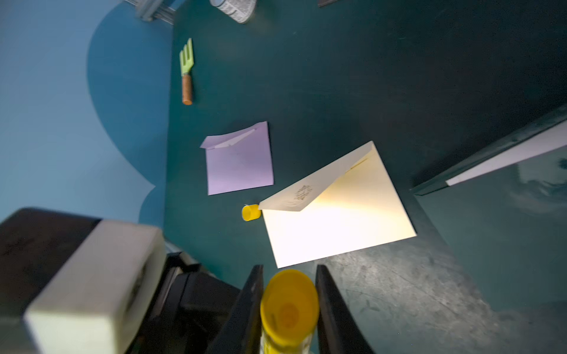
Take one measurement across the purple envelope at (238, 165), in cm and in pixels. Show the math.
Real size ≈ 11.2 cm
Edges: (233, 132), (242, 189)
Apparent size = √((242 − 233)² + (189 − 132)²) = 58 px
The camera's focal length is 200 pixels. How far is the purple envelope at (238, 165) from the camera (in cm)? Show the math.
Distance from the camera = focal length × real size / apparent size = 200 × 11.2 / 58 = 38.6 cm
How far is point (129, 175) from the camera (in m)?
0.600
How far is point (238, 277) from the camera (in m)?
0.408
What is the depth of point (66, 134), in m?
0.503
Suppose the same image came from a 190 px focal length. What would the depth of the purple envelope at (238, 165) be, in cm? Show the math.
Distance from the camera = focal length × real size / apparent size = 190 × 11.2 / 58 = 36.7 cm
